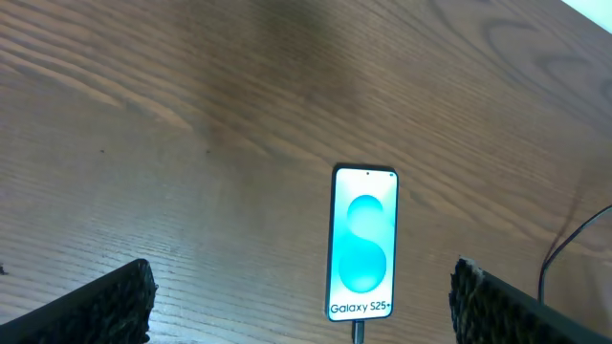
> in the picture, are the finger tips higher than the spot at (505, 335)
Yes.
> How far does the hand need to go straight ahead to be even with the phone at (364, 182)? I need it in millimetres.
Moving straight along its axis, the tool tip reaches the level of the phone at (364, 182) after 216 millimeters.
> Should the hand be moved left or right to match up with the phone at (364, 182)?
The phone at (364, 182) is positioned to the gripper's right.
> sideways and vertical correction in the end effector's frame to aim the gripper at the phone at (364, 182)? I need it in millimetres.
Aligning the claw with the phone at (364, 182) in the end effector's frame takes 59 millimeters to the right and 80 millimeters down.
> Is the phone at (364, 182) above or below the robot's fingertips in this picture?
The phone at (364, 182) appears above the robot's fingertips in the picture.
